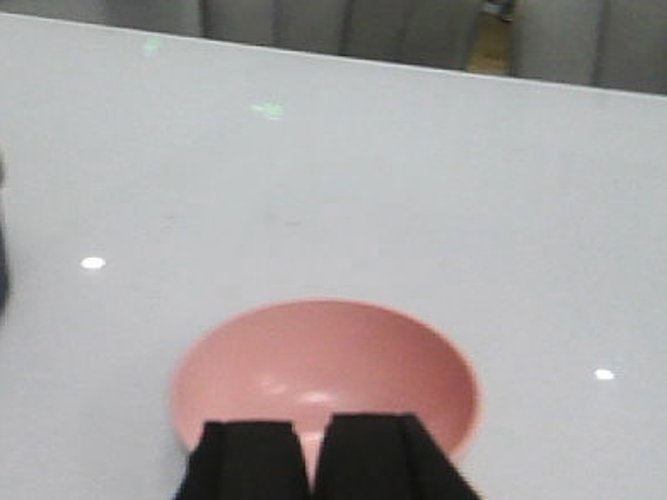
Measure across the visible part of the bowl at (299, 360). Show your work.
Physical size: about 13.4 cm
Opposite edges: (172, 398), (471, 370)
Apparent size = sqrt((471 - 172)^2 + (398 - 370)^2) = 300 px
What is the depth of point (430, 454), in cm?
10.5
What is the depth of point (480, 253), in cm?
58.4
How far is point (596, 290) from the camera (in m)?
0.542
